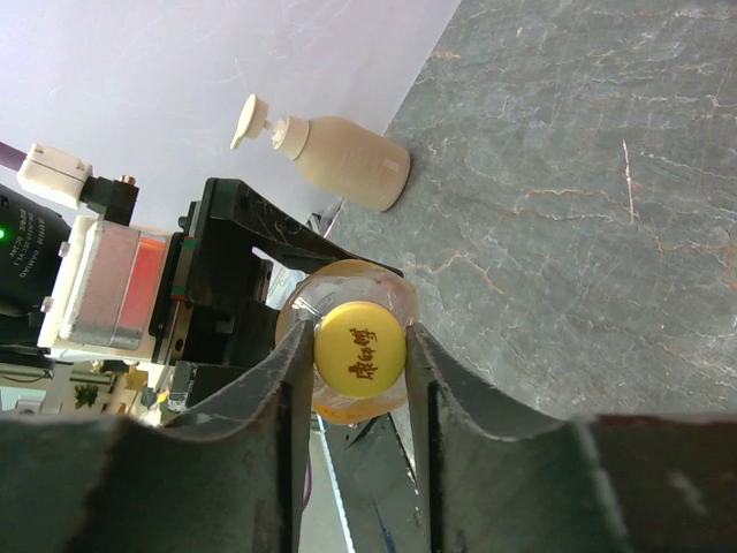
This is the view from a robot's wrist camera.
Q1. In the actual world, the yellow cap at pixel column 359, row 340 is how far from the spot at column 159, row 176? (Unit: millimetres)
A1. 645 mm

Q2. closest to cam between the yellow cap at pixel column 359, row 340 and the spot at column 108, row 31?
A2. the yellow cap at pixel column 359, row 340

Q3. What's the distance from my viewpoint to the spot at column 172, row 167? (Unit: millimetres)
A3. 674 mm

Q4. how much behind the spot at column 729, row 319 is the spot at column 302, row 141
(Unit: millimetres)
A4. 244 mm

